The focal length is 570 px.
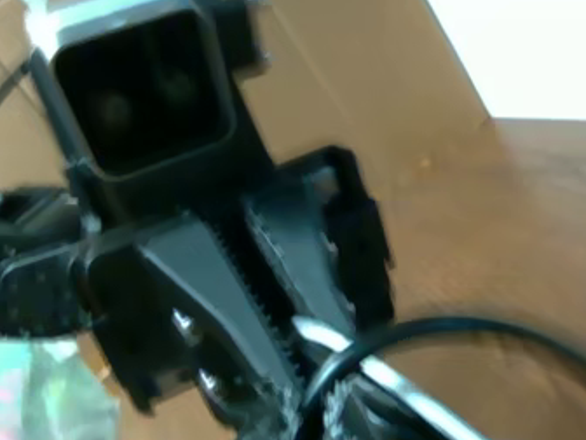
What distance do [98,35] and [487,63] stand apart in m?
0.874

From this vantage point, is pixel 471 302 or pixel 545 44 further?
pixel 545 44

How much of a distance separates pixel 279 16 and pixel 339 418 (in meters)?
0.886

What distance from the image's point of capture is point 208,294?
0.141 meters

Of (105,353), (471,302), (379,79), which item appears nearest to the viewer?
(105,353)

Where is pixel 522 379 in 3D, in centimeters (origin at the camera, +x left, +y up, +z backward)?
(-18.7, -13.0, -45.7)

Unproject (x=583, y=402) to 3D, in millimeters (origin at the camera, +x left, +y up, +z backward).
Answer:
(-210, -132, -404)

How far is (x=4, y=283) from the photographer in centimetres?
24.0

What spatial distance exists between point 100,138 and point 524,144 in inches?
30.60

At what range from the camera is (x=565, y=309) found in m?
0.492

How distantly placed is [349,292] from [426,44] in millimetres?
847

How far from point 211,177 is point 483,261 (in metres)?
0.518

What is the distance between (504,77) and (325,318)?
0.858 m

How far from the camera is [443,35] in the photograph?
3.138ft

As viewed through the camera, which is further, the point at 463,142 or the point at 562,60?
the point at 463,142

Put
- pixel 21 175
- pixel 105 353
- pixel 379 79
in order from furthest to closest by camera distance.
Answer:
pixel 379 79 > pixel 21 175 > pixel 105 353

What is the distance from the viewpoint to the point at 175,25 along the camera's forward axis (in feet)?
0.467

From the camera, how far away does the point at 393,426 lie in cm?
11.0

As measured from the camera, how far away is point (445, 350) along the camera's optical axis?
1.781 feet

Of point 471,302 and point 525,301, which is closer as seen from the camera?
point 525,301

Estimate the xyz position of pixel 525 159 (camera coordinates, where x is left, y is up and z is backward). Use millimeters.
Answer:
(-319, 82, -774)

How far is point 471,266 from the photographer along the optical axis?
63.8 centimetres

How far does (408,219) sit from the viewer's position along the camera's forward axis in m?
0.840
